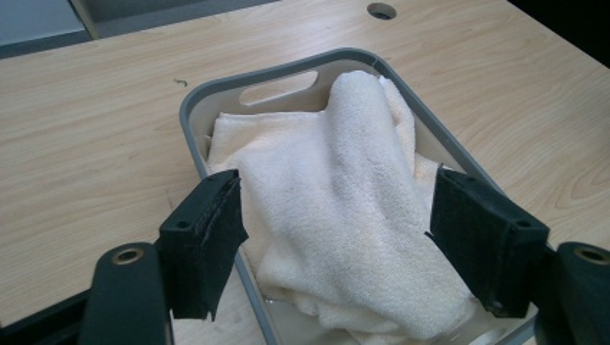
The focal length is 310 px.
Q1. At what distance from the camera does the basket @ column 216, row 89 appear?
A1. 26.5 cm

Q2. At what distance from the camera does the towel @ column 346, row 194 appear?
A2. 19.6 cm

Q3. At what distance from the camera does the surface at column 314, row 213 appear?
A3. 20.1 cm

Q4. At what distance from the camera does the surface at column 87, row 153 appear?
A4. 31.4 cm

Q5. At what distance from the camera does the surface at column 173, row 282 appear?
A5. 6.9 cm

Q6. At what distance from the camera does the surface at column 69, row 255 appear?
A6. 26.0 cm

